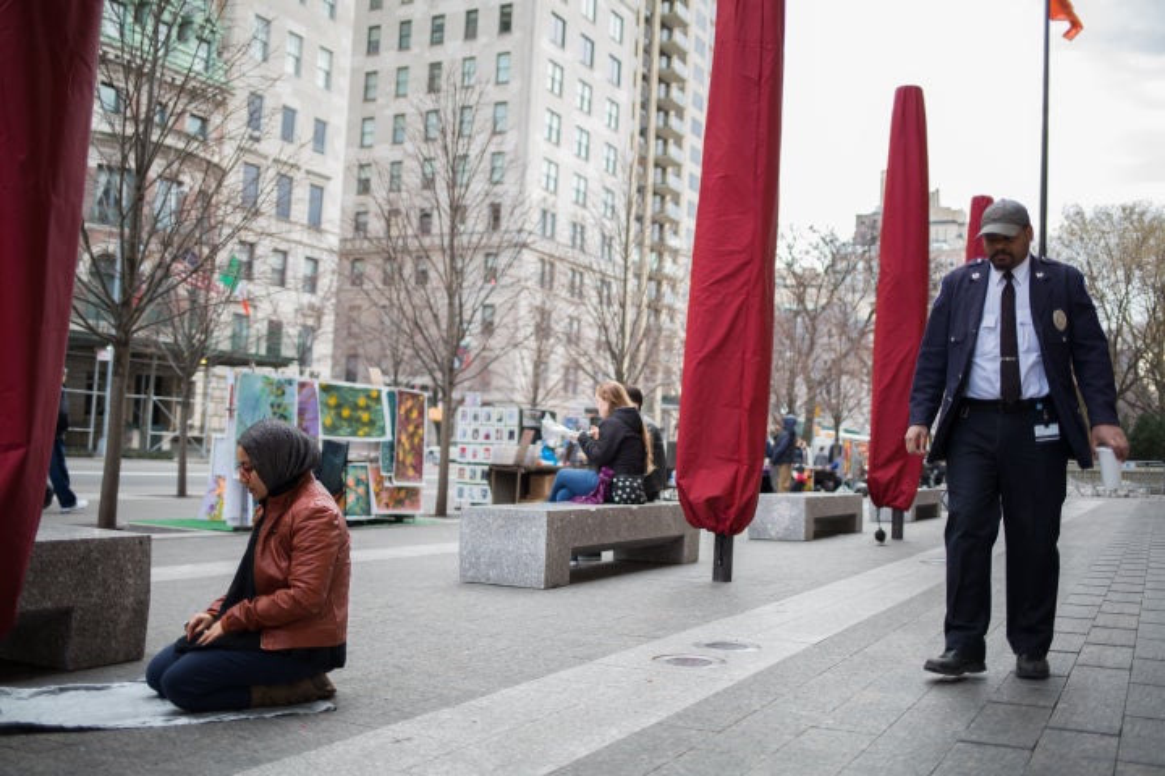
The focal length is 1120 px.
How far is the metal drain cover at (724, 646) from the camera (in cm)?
657.0
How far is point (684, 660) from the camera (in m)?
6.086
